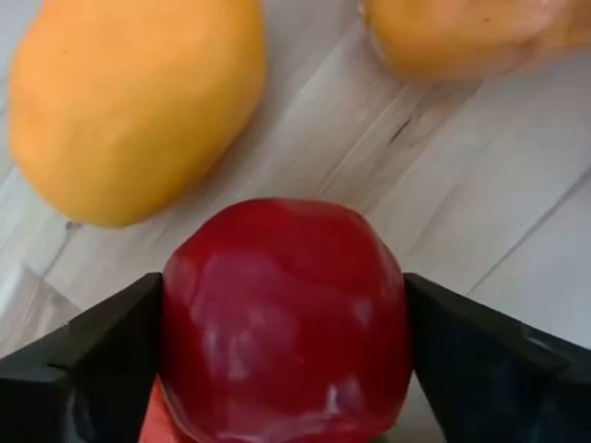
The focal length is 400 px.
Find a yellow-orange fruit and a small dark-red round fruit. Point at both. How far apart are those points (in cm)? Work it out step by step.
Yellow-orange fruit: pixel (137, 105), depth ~ 8.7 cm
Small dark-red round fruit: pixel (286, 321), depth ~ 8.1 cm
Offset in the image plane ~ 5.6 cm
Depth offset = 8.7 - 8.1 = 0.6 cm
Straight-line distance = sqrt(offset in the image plane**2 + depth offset**2) = sqrt(5.6**2 + 0.6**2) = 5.6 cm
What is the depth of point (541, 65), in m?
0.12
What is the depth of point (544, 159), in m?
0.13
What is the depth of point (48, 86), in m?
0.09
